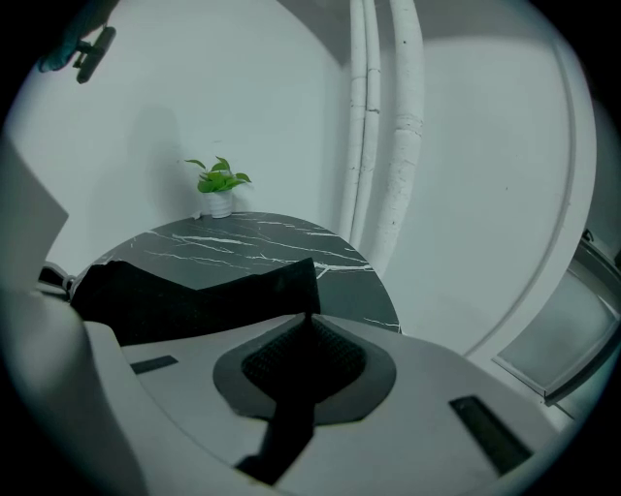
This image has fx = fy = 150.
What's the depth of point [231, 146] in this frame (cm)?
47.4
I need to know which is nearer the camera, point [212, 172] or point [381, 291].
point [381, 291]
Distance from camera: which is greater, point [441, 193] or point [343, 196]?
point [343, 196]
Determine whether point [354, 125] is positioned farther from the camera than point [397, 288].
no
